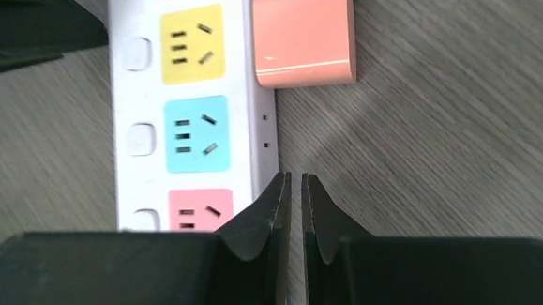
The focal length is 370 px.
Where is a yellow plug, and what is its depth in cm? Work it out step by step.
Location: (192, 41)
Edges: (190, 9), (194, 80)
Size in the image = √((194 - 190)² + (80 - 9)²) = 71 px
Actual size ≈ 3.3 cm
Distance from the camera = focal length · actual size / size in the image = 370 · 3.3 / 71 = 17.2 cm
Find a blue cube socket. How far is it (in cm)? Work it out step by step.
Location: (197, 123)
Edges: (195, 99), (199, 172)
Size in the image = √((199 - 195)² + (172 - 99)²) = 73 px
Actual size ≈ 3.3 cm
Distance from the camera = focal length · actual size / size in the image = 370 · 3.3 / 73 = 16.7 cm
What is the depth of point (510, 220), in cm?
15.5
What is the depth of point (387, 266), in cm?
3.3
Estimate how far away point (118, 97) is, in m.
0.181
